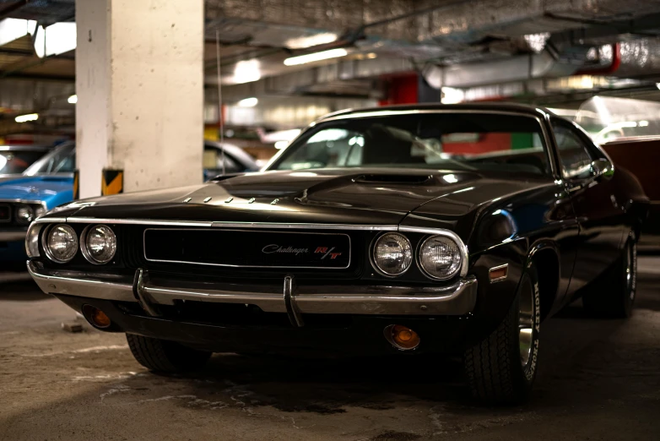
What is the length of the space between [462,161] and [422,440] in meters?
1.94

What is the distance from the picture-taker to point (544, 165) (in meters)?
4.27

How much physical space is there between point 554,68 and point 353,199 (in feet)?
43.8

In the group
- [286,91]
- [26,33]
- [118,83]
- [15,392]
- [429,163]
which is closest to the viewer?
[15,392]

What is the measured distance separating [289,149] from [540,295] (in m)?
1.72

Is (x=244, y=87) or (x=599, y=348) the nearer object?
(x=599, y=348)

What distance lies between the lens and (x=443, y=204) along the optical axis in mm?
3102

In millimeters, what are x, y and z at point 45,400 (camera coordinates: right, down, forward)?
(-1131, 712, 3518)

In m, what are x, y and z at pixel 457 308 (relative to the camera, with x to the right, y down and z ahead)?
(0.41, 0.28, 2.86)

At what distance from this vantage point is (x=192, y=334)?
325 cm

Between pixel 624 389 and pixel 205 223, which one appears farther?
pixel 624 389

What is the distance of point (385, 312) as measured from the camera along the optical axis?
9.53ft

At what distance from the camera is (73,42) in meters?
12.8

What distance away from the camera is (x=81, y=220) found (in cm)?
338

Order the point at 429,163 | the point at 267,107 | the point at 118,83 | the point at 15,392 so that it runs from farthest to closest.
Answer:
the point at 267,107, the point at 118,83, the point at 429,163, the point at 15,392

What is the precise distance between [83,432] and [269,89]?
865 inches

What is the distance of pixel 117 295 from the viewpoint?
3244mm

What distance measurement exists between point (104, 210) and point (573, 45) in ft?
40.6

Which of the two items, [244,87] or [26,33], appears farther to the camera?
[244,87]

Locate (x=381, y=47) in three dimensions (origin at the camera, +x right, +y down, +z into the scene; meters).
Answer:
(0.78, -2.59, 13.29)

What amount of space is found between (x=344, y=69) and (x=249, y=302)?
1770 cm

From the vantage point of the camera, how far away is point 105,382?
12.6 feet

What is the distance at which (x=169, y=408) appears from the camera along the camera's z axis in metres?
3.36
